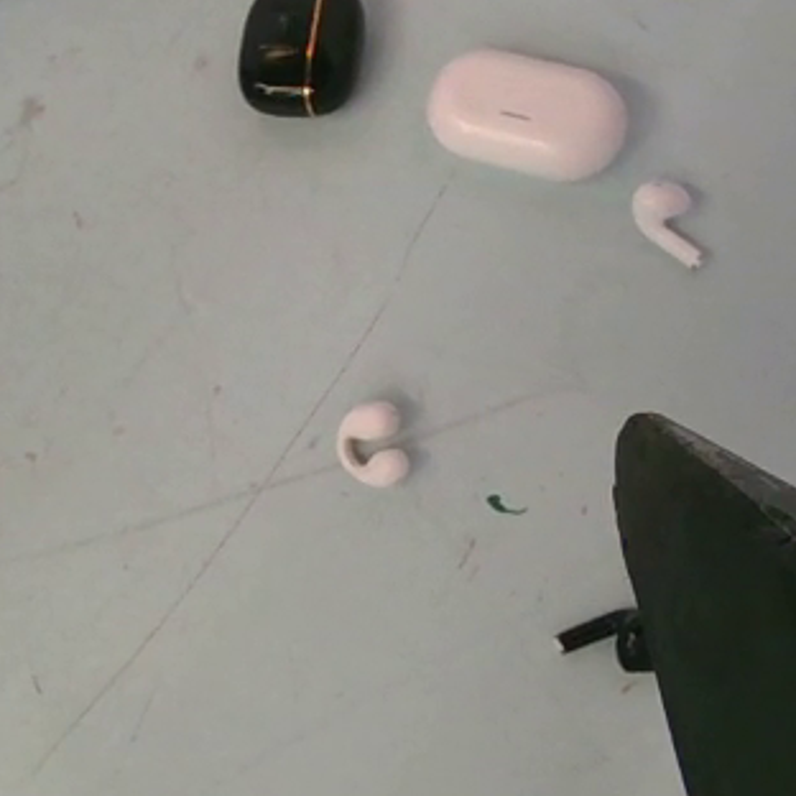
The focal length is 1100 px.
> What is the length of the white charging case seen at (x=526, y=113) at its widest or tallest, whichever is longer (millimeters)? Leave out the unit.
66
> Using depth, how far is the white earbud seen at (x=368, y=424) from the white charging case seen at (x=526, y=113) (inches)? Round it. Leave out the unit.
4
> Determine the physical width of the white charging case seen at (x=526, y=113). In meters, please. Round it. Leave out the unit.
0.04
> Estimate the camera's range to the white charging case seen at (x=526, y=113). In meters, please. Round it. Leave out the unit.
0.36
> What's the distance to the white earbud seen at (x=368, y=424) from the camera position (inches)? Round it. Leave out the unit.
14
